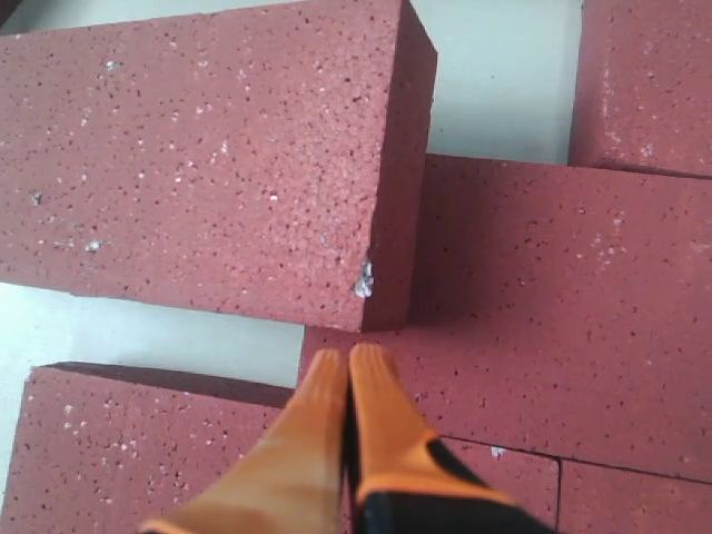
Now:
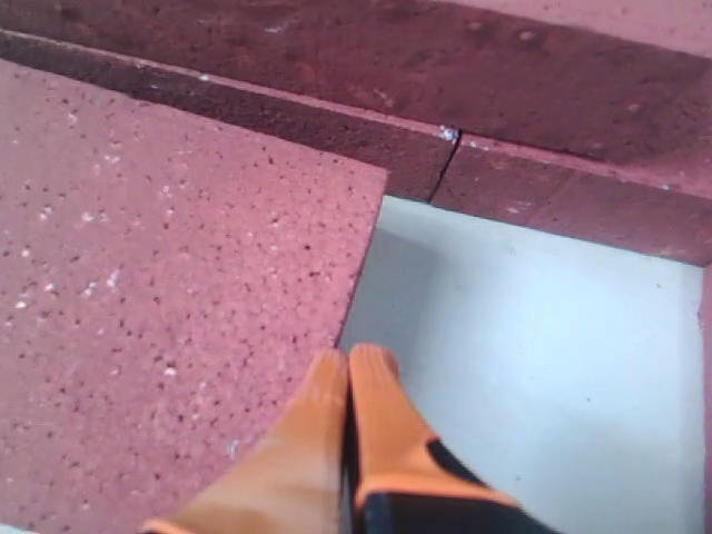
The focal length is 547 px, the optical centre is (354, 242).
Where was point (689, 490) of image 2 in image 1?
[559, 120]
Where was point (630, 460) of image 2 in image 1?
[519, 107]
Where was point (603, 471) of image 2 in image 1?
[501, 115]
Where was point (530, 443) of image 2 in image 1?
[453, 105]
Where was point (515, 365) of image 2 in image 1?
[445, 59]
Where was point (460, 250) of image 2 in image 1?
out of view
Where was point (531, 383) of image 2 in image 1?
[455, 69]
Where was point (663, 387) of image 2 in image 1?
[548, 58]
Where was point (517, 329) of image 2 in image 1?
[447, 36]
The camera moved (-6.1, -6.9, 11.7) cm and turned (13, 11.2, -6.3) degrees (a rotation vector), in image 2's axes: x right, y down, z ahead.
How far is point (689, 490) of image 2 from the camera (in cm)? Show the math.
Same point in image 1: (559, 120)
Lens distortion: small
Corrected for the turn = (559, 120) rotated by (-13, -11.2, 6.3) degrees = (446, 265)
Parallax in x = 446 − 689 = -243 px
Pixels from centre = 446 − 354 = 92 px
Depth = (focal length × move right − pixels from centre × move ahead) ÷ parallax = (547 × (-6.1) − 92 × 11.7) ÷ (-243) = (-3336.7 − 1076.4) ÷ (-243) = -4413.1 ÷ (-243) = 18.2 cm
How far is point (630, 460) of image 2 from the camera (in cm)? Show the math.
Same point in image 1: (519, 107)
Lens distortion: small
Corrected for the turn = (519, 107) rotated by (-13, -11.2, 6.3) degrees = (411, 248)
Parallax in x = 411 − 630 = -219 px
Pixels from centre = 411 − 354 = 57 px
Depth = (focal length × move right − pixels from centre × move ahead) ÷ parallax = (547 × (-6.1) − 57 × 11.7) ÷ (-219) = (-3336.7 − 666.9) ÷ (-219) = -4003.6 ÷ (-219) = 18.3 cm
